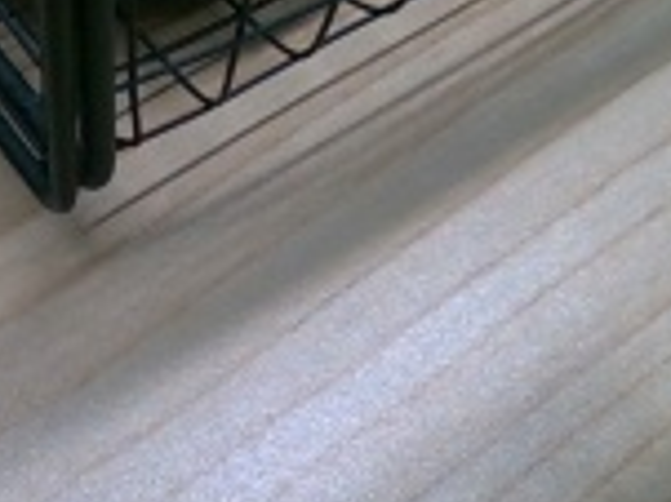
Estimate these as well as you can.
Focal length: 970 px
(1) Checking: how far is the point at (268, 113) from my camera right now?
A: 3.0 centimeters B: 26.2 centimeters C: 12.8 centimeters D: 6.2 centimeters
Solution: C
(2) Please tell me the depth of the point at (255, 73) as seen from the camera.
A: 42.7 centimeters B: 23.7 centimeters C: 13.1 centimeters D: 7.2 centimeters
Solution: C
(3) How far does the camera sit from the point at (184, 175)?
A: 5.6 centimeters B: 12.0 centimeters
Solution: B
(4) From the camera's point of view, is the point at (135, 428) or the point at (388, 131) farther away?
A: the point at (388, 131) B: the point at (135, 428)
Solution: A
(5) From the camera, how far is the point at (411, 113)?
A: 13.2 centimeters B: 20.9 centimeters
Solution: A
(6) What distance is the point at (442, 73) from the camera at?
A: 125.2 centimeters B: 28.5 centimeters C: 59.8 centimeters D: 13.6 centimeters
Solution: D
